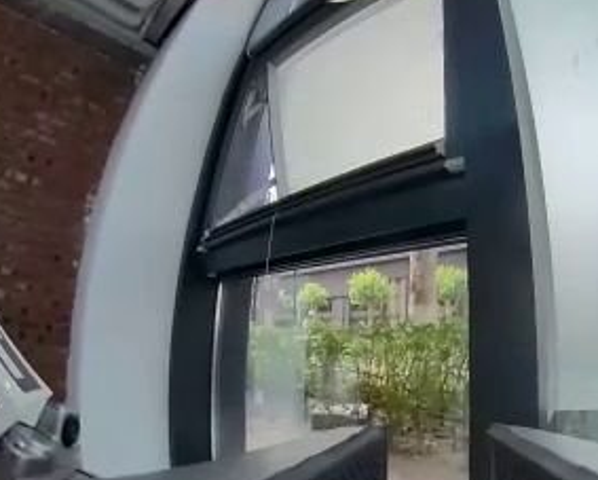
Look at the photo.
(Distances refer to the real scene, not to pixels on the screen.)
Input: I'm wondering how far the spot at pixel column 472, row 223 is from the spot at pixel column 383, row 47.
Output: around 72.1 centimetres
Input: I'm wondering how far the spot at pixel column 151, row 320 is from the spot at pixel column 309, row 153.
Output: around 65.2 centimetres
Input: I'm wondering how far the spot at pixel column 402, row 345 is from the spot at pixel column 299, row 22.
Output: around 112.8 centimetres
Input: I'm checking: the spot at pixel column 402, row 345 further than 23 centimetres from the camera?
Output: yes
